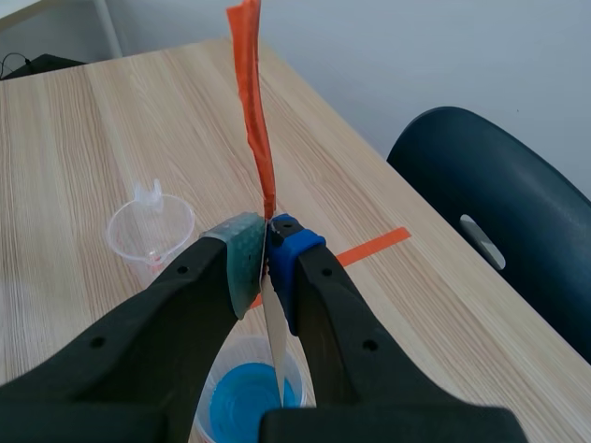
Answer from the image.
The spot at pixel (328, 107) and the spot at pixel (74, 351): distance? In mm, please. Leave out the unit.
702
The spot at pixel (428, 320) and the spot at pixel (342, 243): distance? In mm, please. Leave out the unit.
146
The spot at pixel (433, 73) and the spot at pixel (30, 113): distance? In mm, please. Leave out the unit.
916
